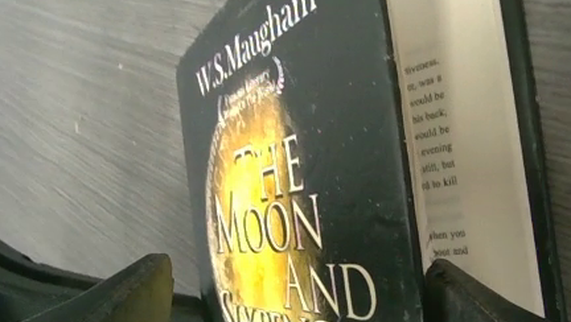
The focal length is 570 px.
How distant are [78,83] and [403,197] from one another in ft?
0.973

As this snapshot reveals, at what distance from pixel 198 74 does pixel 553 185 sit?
13.1 cm

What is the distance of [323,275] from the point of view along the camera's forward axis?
0.156m

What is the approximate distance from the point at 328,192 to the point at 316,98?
0.083 feet

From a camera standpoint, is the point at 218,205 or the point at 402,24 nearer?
the point at 402,24

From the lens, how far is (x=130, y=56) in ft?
1.056

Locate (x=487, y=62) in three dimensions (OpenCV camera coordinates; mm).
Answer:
(59, -29, 167)

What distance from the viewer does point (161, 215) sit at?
303 millimetres

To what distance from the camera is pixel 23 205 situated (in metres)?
0.453

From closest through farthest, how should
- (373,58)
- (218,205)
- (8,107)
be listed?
(373,58)
(218,205)
(8,107)

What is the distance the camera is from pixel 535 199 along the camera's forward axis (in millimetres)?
156

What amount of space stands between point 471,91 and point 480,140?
0.59 inches

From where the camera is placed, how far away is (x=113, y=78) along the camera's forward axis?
0.338m

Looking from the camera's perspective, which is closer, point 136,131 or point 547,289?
point 547,289

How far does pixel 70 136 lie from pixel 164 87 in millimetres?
121

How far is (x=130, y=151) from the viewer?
325 millimetres

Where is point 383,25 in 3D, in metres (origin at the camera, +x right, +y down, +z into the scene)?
(0.023, -0.031, 0.132)

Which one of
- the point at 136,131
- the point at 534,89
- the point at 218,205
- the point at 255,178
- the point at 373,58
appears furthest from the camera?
the point at 136,131

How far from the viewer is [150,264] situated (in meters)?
0.134

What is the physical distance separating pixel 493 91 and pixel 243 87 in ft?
0.253

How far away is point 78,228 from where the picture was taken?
38.0 cm

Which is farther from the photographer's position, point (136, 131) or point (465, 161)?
point (136, 131)

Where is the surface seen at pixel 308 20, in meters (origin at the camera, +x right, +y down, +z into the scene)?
(0.006, -0.037, 0.156)
